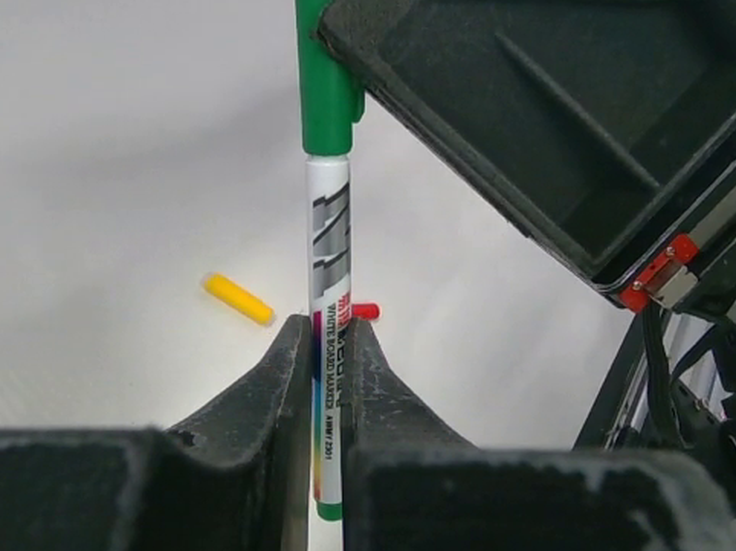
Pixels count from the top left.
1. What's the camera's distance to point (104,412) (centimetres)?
28.5 centimetres, roughly.
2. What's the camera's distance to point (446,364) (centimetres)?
41.0 centimetres, roughly.
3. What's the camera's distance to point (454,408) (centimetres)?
39.6 centimetres, roughly.
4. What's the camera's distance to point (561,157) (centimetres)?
12.9 centimetres, roughly.
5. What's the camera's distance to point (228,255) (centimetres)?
36.3 centimetres, roughly.
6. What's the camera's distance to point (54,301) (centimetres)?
29.8 centimetres, roughly.
